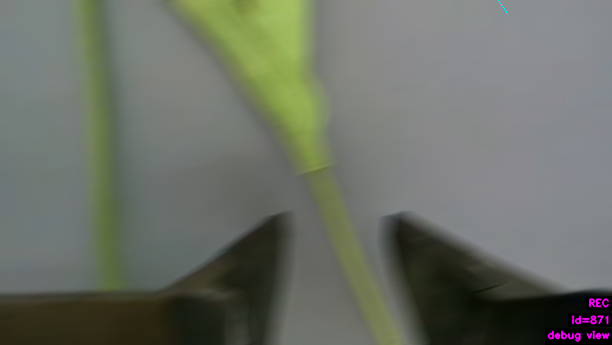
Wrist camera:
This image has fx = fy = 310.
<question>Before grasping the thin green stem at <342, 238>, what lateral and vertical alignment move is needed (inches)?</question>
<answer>Right: 0.1 inches / down: 0.3 inches.</answer>
